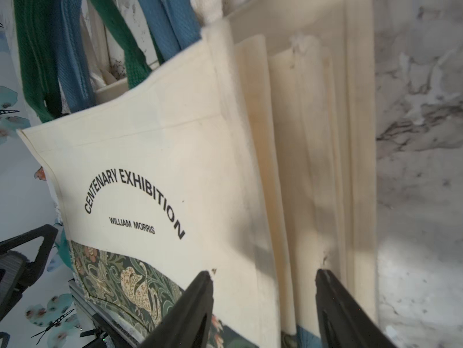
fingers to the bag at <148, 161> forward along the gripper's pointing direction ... 6.1 cm
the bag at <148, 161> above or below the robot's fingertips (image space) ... above
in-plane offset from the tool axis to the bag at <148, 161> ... left 7.8 cm and up 3.4 cm
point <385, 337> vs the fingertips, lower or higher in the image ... lower
